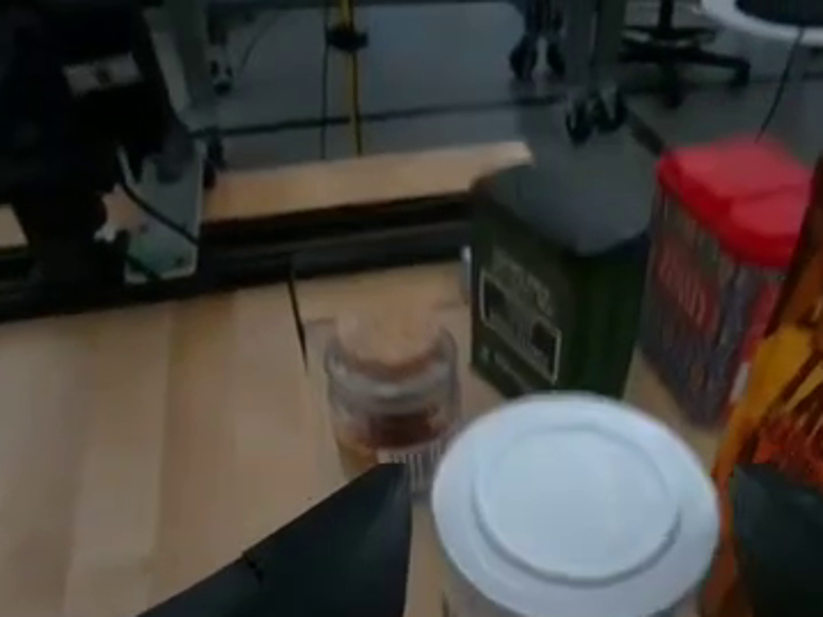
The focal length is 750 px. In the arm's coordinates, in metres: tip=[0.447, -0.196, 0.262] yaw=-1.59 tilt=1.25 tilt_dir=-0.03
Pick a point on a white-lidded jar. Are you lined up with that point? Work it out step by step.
White-lidded jar: at (569, 521)
Where the gripper would land if lowered vertically: (570, 519)
Error right in the image ≈ -0.001 m
Error up in the image ≈ 0.000 m
Image right, in the arm's axes = (cos(yaw), sin(yaw)) = (cos(-1.59), sin(-1.59)) = (-0.019, -1.000)
Image up, in the arm's axes = (-sin(yaw), cos(yaw)) = (1.000, -0.019)
Move = error right · image right + error up · image up = -0.001 · (-0.019, -1.000) + 0.000 · (1.000, -0.019) = (0.000, 0.001) m
New position = tip + move = (0.447, -0.196) + (0.000, 0.001) = (0.447, -0.195) m
Length of the move = √(0.000² + 0.001²) = 0.001 m
Lined up (within 0.02 m)? 0.001 < 0.02, so yes
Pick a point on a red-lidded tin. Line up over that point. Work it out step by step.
Red-lidded tin: at (725, 271)
Where the gripper would land if lowered vertically: (570, 519)
Error right in the image ≈ 0.060 m
Error up in the image ≈ 0.124 m
Image right, in the arm's axes = (cos(yaw), sin(yaw)) = (cos(-1.59), sin(-1.59)) = (-0.019, -1.000)
Image up, in the arm's axes = (-sin(yaw), cos(yaw)) = (1.000, -0.019)
Move = error right · image right + error up · image up = 0.060 · (-0.019, -1.000) + 0.124 · (1.000, -0.019) = (0.123, -0.062) m
New position = tip + move = (0.447, -0.196) + (0.123, -0.062) = (0.570, -0.258) m
Length of the move = √(0.123² + (-0.062)²) = 0.138 m
Lined up to begin with (within 0.02 m)? 0.138 ≥ 0.02, so no
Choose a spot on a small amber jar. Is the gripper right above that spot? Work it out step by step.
Small amber jar: at (390, 386)
Where the gripper would land if lowered vertically: (570, 519)
Error right in the image ≈ -0.041 m
Error up in the image ≈ 0.087 m
Image right, in the arm's axes = (cos(yaw), sin(yaw)) = (cos(-1.59), sin(-1.59)) = (-0.019, -1.000)
Image up, in the arm's axes = (-sin(yaw), cos(yaw)) = (1.000, -0.019)
Move = error right · image right + error up · image up = -0.041 · (-0.019, -1.000) + 0.087 · (1.000, -0.019) = (0.088, 0.039) m
New position = tip + move = (0.447, -0.196) + (0.088, 0.039) = (0.535, -0.157) m
Length of the move = √(0.088² + 0.039²) = 0.096 m
Lined up (within 0.02 m)? 0.096 ≥ 0.02, so no
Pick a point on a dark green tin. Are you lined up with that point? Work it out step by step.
Dark green tin: at (551, 283)
Where the gripper would land if lowered vertically: (570, 519)
Error right in the image ≈ 0.005 m, after correcting for the viewing angle (in raw pixels, the point is left of the landing spot)
Error up in the image ≈ 0.119 m
Image right, in the arm's axes = (cos(yaw), sin(yaw)) = (cos(-1.59), sin(-1.59)) = (-0.019, -1.000)
Image up, in the arm's axes = (-sin(yaw), cos(yaw)) = (1.000, -0.019)
Move = error right · image right + error up · image up = 0.005 · (-0.019, -1.000) + 0.119 · (1.000, -0.019) = (0.119, -0.007) m
New position = tip + move = (0.447, -0.196) + (0.119, -0.007) = (0.566, -0.203) m
Length of the move = √(0.119² + (-0.007)²) = 0.119 m
Lined up (within 0.02 m)? 0.119 ≥ 0.02, so no
